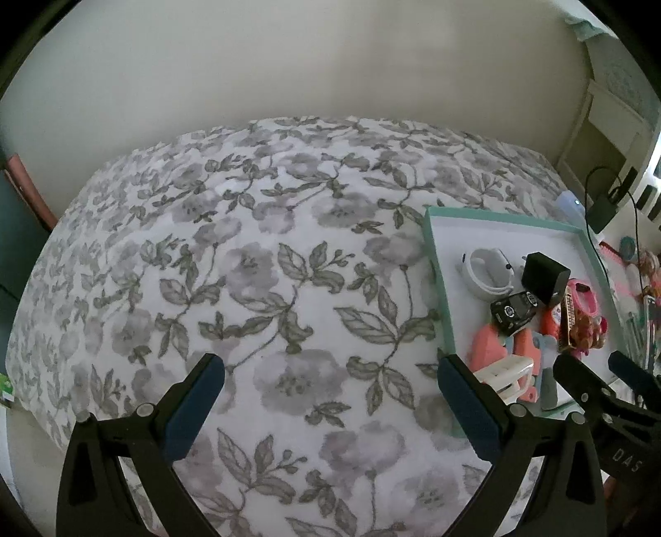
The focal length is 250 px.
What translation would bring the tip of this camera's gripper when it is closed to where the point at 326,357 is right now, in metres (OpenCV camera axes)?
(-0.002, 0.027, 0.079)

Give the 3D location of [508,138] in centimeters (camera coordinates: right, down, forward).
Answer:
(43.3, -35.2, 42.1)

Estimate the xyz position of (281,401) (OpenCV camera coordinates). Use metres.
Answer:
(-0.040, 0.097, 0.191)

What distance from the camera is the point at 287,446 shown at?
0.565ft

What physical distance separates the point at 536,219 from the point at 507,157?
22.2cm

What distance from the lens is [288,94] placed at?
428mm

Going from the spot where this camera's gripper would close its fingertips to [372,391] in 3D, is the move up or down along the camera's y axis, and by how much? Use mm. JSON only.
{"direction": "down", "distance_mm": 53}

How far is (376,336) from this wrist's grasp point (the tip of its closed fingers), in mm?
97

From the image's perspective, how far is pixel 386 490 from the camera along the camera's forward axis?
14.9cm

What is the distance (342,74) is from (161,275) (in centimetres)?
49.1

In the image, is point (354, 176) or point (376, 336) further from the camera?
point (354, 176)

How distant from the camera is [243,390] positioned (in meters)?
0.196

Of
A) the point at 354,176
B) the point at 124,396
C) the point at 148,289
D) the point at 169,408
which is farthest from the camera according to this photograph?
the point at 354,176

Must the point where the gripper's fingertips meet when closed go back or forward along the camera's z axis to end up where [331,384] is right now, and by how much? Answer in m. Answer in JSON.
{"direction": "forward", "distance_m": 0.067}

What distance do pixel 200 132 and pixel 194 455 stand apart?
0.612m

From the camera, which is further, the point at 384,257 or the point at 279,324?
the point at 384,257

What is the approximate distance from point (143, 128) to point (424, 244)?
2.461 feet

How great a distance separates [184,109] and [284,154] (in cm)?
36.7

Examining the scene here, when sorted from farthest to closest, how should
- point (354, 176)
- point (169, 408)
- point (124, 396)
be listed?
1. point (354, 176)
2. point (124, 396)
3. point (169, 408)

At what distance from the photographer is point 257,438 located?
17.5cm

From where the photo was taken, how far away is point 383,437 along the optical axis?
173 mm

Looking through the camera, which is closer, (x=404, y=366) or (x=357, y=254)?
(x=404, y=366)

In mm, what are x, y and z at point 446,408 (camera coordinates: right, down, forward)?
(100, 106, 180)

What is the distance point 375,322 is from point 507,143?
52.9 centimetres

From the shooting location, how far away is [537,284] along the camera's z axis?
0.202 meters

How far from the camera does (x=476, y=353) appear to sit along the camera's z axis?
0.187m

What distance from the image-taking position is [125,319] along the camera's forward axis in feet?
0.761
